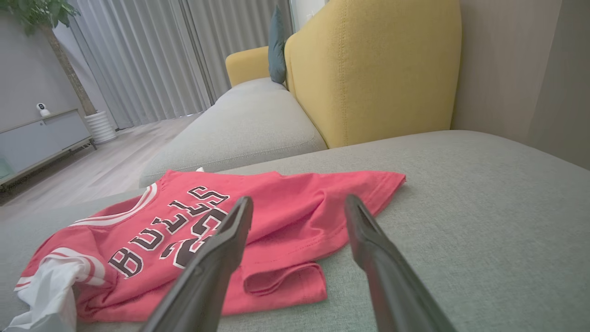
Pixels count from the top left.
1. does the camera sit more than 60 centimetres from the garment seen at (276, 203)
no
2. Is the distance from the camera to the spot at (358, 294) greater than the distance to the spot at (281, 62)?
no
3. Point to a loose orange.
no loose orange in this image
